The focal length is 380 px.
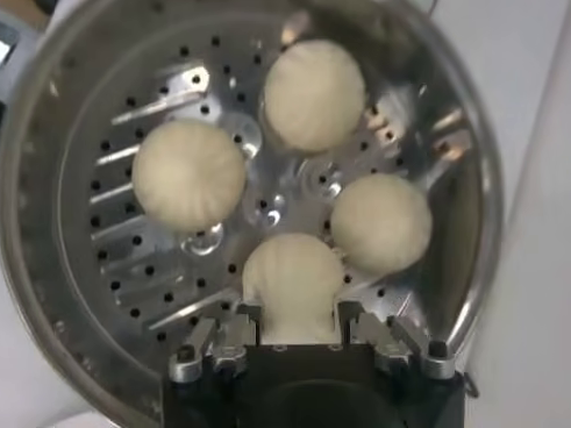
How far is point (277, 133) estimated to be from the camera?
27.0 centimetres

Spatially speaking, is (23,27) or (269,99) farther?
(23,27)

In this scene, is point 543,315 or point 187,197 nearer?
point 187,197

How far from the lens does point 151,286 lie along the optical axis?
27.0cm

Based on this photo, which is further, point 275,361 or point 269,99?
point 269,99

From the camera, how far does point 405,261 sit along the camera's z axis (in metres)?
0.259

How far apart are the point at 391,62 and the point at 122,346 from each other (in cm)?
27.7

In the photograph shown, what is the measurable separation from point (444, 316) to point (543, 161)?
1.255ft

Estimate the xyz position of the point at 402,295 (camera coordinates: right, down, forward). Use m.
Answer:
(0.090, 0.063, 0.292)

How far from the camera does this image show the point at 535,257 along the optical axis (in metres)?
0.499

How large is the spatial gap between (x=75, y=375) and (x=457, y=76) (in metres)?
0.284

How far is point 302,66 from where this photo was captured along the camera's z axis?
0.250 m

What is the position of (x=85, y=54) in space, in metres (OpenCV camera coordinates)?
(-0.121, -0.096, 0.230)

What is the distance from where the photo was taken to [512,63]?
517 millimetres

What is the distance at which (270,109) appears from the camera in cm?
26.3

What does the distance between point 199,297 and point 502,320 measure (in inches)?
15.94

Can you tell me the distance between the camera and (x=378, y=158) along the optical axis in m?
0.304
